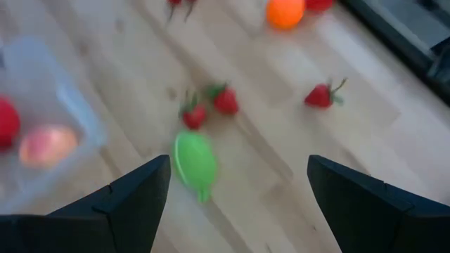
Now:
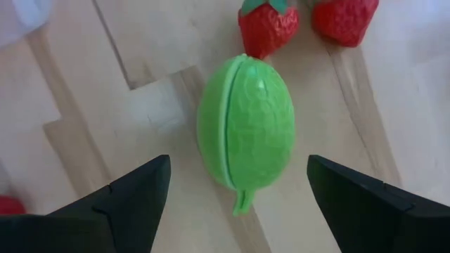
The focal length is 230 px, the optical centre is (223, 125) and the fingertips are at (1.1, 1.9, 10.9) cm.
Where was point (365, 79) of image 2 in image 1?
[251, 125]
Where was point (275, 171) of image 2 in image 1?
[210, 178]
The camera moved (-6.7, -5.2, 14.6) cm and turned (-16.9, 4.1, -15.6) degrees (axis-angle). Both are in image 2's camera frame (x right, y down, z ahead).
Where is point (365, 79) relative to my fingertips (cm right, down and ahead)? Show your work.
Same point in image 1: (251, 125)
Lens distortion: small
With the camera's turn undone = (251, 125) rotated by (16.9, -4.1, 15.6) degrees = (244, 62)
Parallax in x = 244 - 365 = -121 px
Pixels from centre = 244 - 223 = 21 px
Depth = (focal length * move right - pixels from centre * move ahead) / parallax = (230 * (-6.7) - 21 * 14.6) / (-121) = (-1541 - 306.6) / (-121) = -1847.6 / (-121) = 15.3 cm
Right of the camera = (x - centre x) * depth / focal length = (365 - 223) * 15.3 / 230 = 9.4 cm
Down from the camera = (y - centre y) * depth / focal length = (79 - 125) * 15.3 / 230 = -3.1 cm
From the fingertips = (right, down, depth) - fingertips = (9.4, -3.1, 15.3) - (1.1, 1.9, 10.9) = (8.3, -5.0, 4.4) cm
Between the fingers? no
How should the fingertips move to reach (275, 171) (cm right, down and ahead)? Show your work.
Same point in image 1: (210, 178)
Lens distortion: small
With the camera's turn undone = (210, 178) rotated by (16.9, -4.1, 15.6) degrees = (189, 103)
Parallax in x = 189 - 275 = -86 px
Pixels from centre = 189 - 223 = -34 px
Depth = (focal length * move right - pixels from centre * move ahead) / parallax = (230 * (-6.7) - (-34) * 14.6) / (-86) = (-1541 - (-496.4)) / (-86) = -1044.6 / (-86) = 12.1 cm
Right of the camera = (x - centre x) * depth / focal length = (275 - 223) * 12.1 / 230 = 2.7 cm
Down from the camera = (y - centre y) * depth / focal length = (171 - 125) * 12.1 / 230 = 2.4 cm
From the fingertips = (right, down, depth) - fingertips = (2.7, 2.4, 12.1) - (1.1, 1.9, 10.9) = (1.6, 0.5, 1.2) cm
Between the fingers? maybe
